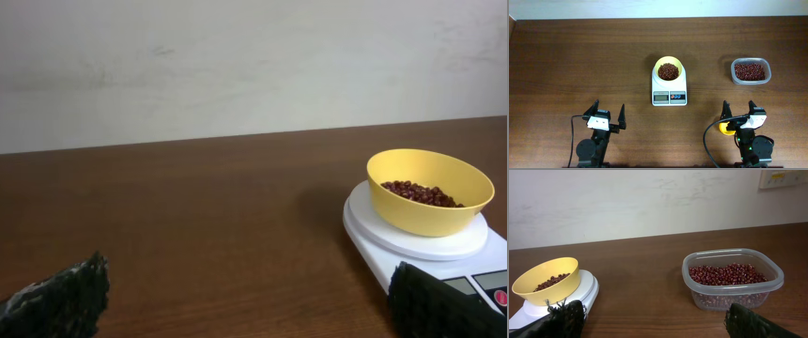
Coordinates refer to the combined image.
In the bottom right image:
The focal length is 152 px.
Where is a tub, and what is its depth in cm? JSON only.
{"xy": [728, 254], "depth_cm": 32.2}
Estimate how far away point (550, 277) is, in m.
0.36
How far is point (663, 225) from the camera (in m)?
0.61
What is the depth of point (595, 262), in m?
0.50
